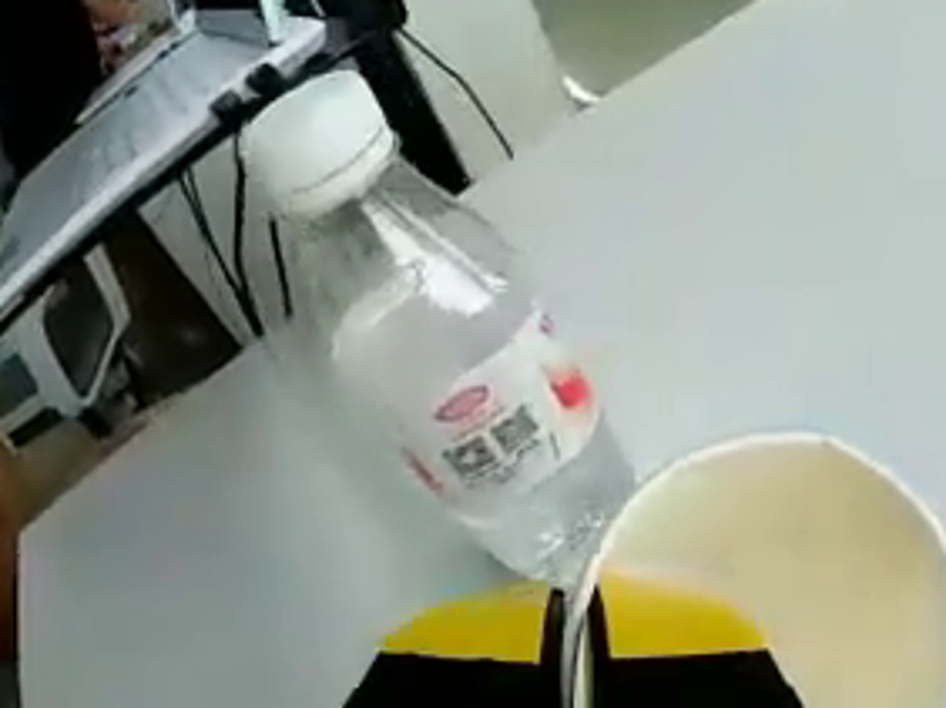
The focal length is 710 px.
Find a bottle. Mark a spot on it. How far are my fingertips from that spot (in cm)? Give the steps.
Where the fingertips would meet: at (611, 549), depth ≈ 12.8 cm
Bottle: at (434, 327), depth ≈ 15.4 cm
Ahead = object depth - fingertip depth = 15.4 - 12.8 = 2.6 cm
Right of the fingertips ≈ -3.7 cm
Down from the fingertips ≈ -4.1 cm
Straight-line distance = √(ahead² + right² + down²) = √(2.6² + (-3.7)² + (-4.1)²) = 6.1 cm
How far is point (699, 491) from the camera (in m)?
0.112
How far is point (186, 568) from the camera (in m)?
0.286
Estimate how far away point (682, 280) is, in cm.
32.3
